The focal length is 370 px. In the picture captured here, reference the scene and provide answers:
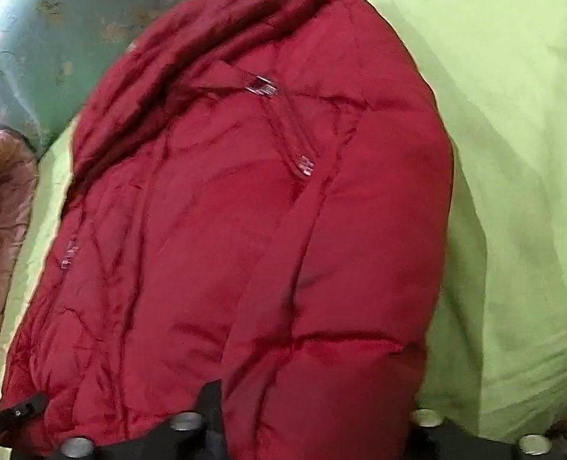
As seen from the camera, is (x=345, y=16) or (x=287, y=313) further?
(x=345, y=16)

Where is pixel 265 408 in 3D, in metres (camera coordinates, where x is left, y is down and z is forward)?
(0.004, 0.039, 0.075)

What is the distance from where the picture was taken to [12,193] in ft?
2.50

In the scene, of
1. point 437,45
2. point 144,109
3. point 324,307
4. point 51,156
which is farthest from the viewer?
point 51,156

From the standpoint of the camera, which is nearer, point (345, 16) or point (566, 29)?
point (566, 29)

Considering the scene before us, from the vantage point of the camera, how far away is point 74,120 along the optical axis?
73.6cm

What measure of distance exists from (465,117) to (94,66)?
0.75 m

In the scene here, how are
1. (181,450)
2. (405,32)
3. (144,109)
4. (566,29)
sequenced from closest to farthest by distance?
1. (181,450)
2. (566,29)
3. (405,32)
4. (144,109)

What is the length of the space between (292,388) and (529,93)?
0.17 meters

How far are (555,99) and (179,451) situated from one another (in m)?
0.19

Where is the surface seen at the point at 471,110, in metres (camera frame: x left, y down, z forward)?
(-0.092, -0.061, 0.159)

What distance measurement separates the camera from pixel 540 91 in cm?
13.5

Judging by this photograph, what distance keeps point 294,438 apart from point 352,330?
0.03m

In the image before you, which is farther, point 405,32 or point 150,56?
point 150,56

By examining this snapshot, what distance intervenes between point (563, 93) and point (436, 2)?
0.475 feet

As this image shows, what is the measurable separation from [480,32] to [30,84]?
85.1cm

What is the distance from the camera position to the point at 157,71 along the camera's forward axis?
0.34m

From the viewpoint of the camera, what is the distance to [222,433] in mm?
73

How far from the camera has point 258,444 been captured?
0.07 metres

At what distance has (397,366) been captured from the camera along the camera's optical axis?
0.255 ft

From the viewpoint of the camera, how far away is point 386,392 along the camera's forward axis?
73 mm

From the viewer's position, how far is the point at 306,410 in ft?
0.23

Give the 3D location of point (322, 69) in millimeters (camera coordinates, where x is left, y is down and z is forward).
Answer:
(-23, -98, 209)
